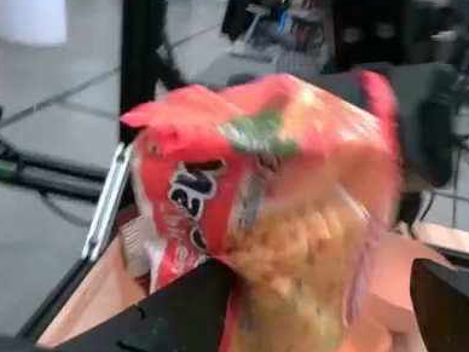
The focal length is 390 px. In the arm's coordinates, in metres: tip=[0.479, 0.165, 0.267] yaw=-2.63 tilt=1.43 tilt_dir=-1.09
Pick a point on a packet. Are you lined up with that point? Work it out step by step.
Packet: pixel (259, 229)
Going straight down, the gripper lands at: (321, 273)
Offset right in the picture ≈ -0.020 m
Offset up in the picture ≈ 0.000 m
Picture right, in the arm's axes = (cos(yaw), sin(yaw)) = (cos(-2.63), sin(-2.63)) = (-0.872, -0.490)
Picture up, in the arm's axes = (-sin(yaw), cos(yaw)) = (0.490, -0.872)
Move = offset right × picture right + offset up × picture up = -0.020 × (-0.872, -0.490) + 0.000 × (0.490, -0.872) = (0.017, 0.010) m
Target = tip + move = (0.479, 0.165) + (0.017, 0.010) = (0.496, 0.175) m
Length of the move = √(0.017² + 0.010²) = 0.01972 m
Lined up (within 0.02 m)? 0.01972 < 0.02, so yes
